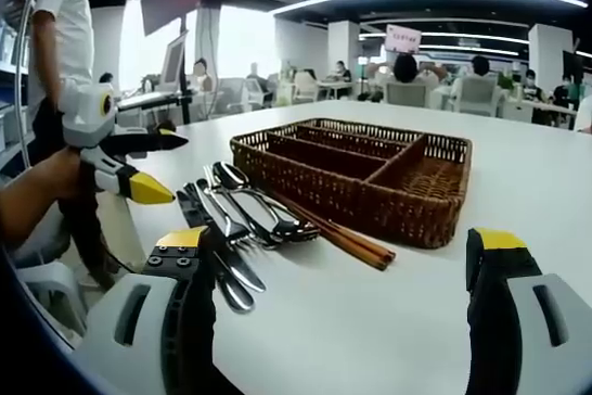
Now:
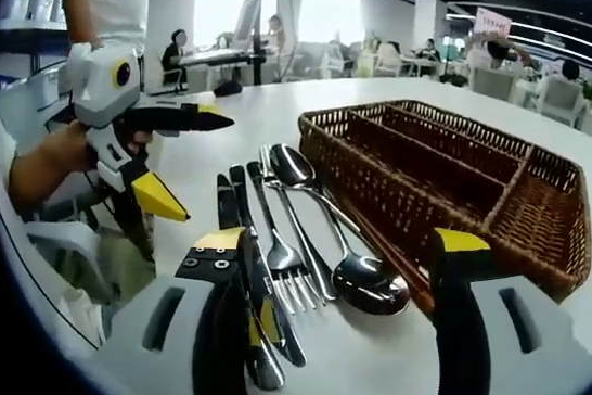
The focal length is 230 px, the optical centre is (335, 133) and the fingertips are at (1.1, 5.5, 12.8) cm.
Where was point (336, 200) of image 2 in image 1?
[266, 193]
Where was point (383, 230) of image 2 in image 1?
[303, 205]
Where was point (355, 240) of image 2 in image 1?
[284, 214]
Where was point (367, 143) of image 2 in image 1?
[283, 152]
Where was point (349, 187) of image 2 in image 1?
[274, 183]
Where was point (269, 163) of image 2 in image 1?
[213, 177]
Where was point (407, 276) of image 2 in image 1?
[323, 227]
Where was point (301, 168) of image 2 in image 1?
[238, 176]
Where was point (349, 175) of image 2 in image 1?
[273, 176]
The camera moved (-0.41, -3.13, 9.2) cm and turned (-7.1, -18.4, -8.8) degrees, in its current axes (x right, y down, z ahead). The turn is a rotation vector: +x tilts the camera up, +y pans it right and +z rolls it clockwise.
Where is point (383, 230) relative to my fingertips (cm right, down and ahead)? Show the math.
Match in image 1: (303, 205)
Lens distortion: too large to triangulate
Depth ≈ 18.0 cm
Right of the camera ≈ 4.1 cm
Down from the camera ≈ 8.3 cm
Offset = (right, down, depth) - fingertips = (4.1, 8.3, 18.0) - (1.1, 5.5, 12.8) = (3.0, 2.8, 5.2) cm
Is that point where the fingertips would close? no
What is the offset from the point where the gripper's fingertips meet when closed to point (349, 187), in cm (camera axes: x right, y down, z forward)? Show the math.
Match in image 1: (274, 183)
Lens distortion: small
With the camera's turn undone = (274, 183) rotated by (7.1, 18.4, 8.8) degrees = (345, 149)
Parallax in y = 149 - 187 = -38 px
Pixels from centre = 149 - 133 = 16 px
Depth = (focal length · move down - pixels from centre · move ahead) / parallax = (230 · (-3.13) - 16 · 9.2) / (-38) = (-719.9 - 147.2) / (-38) = -867.1 / (-38) = 22.8 cm
Right of the camera = (x - centre x) · depth / focal length = (349 - 335) · 22.8 / 230 = 1.4 cm
Down from the camera = (y - centre y) · depth / focal length = (187 - 133) · 22.8 / 230 = 5.4 cm
Offset = (right, down, depth) - fingertips = (1.4, 5.4, 22.8) - (1.1, 5.5, 12.8) = (0.3, -0.1, 10.0) cm
Is that point where the fingertips would close? no
